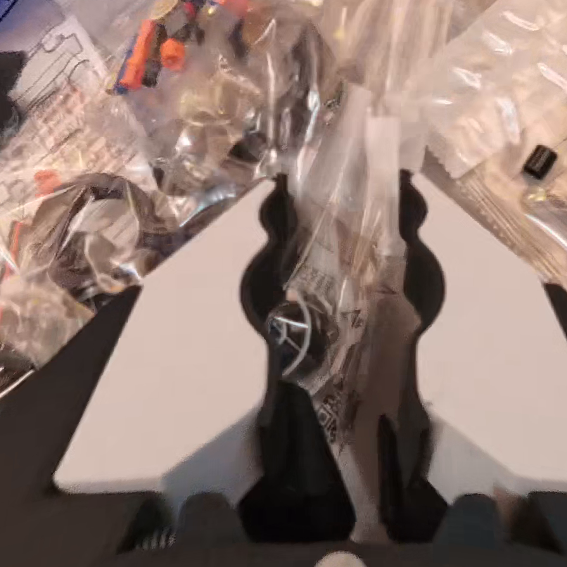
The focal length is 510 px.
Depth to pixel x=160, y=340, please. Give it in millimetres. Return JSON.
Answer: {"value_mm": 86}
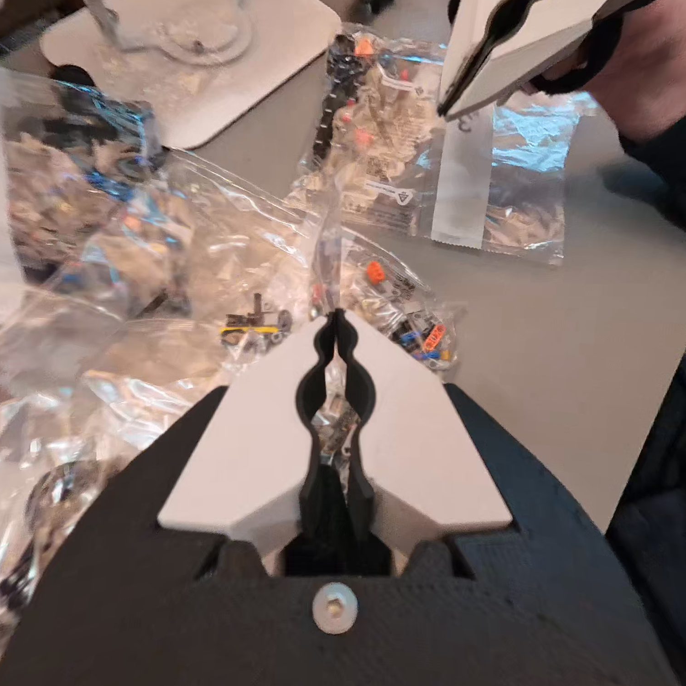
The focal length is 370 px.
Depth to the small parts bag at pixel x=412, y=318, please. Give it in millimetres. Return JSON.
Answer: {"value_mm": 273}
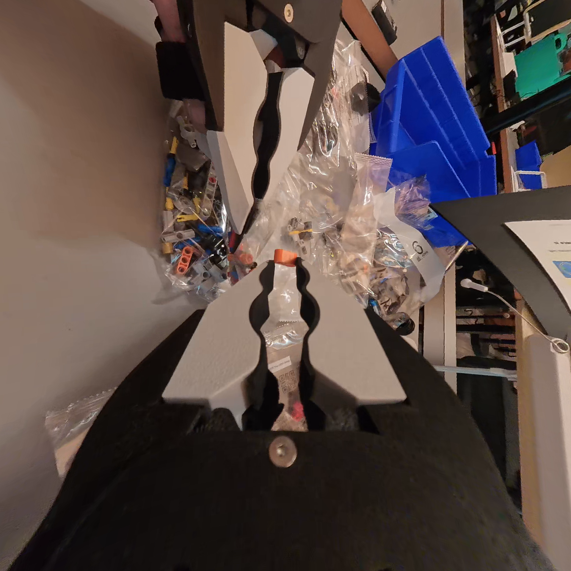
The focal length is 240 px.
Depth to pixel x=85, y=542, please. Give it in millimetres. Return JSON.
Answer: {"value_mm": 38}
